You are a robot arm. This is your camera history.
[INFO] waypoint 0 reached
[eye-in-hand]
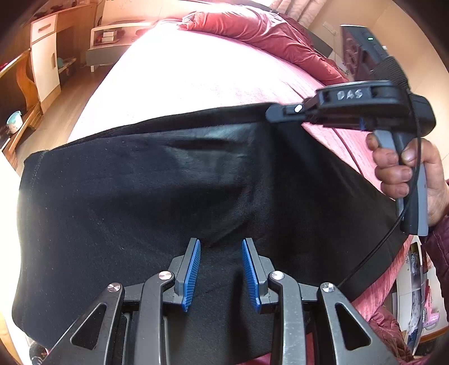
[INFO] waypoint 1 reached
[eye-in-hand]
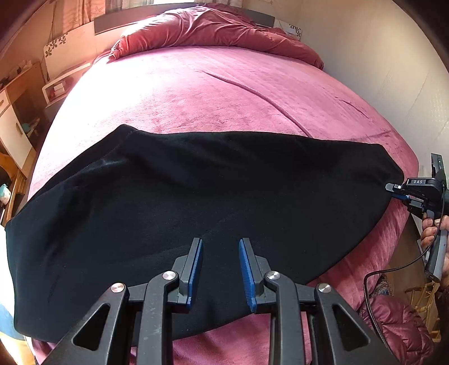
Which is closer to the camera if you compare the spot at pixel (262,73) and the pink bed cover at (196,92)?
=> pink bed cover at (196,92)
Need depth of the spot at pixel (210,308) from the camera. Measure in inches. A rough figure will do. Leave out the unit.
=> 5
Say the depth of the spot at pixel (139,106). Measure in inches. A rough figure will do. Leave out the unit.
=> 11
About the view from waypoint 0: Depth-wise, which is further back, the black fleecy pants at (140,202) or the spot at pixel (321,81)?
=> spot at pixel (321,81)
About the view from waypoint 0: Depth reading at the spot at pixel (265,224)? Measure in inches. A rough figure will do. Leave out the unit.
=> 6
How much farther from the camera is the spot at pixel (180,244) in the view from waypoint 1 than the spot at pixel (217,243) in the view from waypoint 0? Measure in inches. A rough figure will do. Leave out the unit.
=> 1
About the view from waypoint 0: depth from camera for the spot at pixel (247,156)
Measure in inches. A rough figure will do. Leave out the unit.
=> 7
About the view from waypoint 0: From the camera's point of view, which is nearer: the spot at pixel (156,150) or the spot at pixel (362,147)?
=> spot at pixel (156,150)
